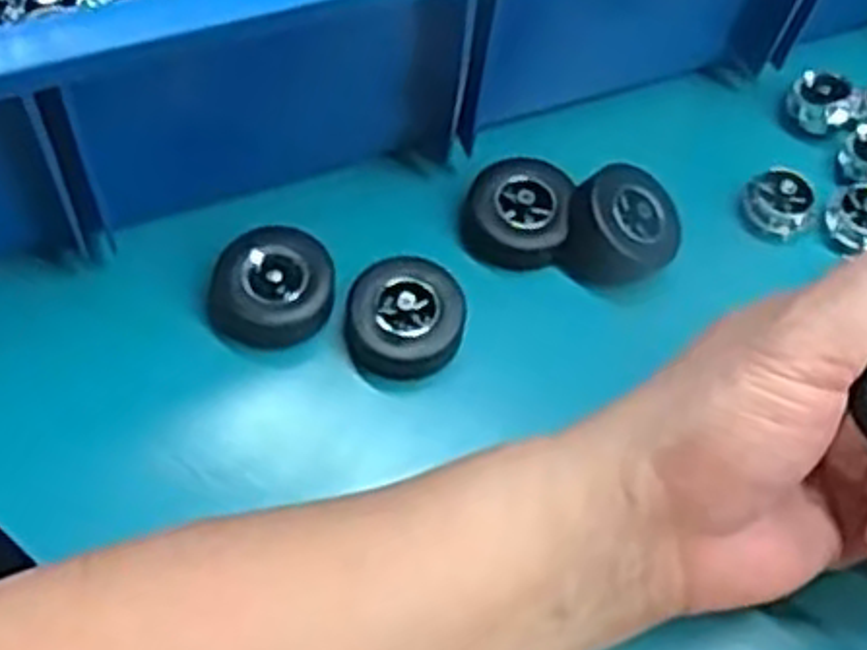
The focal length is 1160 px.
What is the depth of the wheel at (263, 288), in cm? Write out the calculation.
Edges: (207, 288), (335, 288)
Actual span ≈ 4.1 cm
Apparent span = 335 - 207 = 128 px
Distance = focal length * actual span / apparent span = 1160 * 4.1 / 128 = 37.2 cm
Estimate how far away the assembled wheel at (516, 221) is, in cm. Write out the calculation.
Edges: (459, 214), (569, 214)
Actual span ≈ 3.7 cm
Apparent span = 569 - 459 = 110 px
Distance = focal length * actual span / apparent span = 1160 * 3.7 / 110 = 39.0 cm
